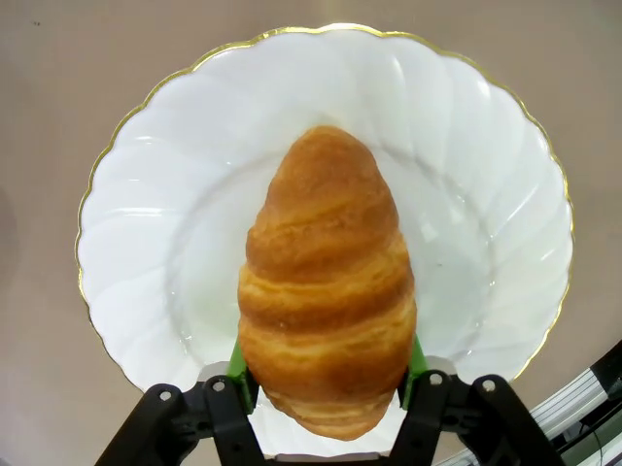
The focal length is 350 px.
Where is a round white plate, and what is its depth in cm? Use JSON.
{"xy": [469, 165], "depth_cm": 11.1}
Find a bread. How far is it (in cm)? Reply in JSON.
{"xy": [327, 286], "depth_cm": 10.0}
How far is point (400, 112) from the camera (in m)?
0.10
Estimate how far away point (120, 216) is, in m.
0.12
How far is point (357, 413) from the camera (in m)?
0.11
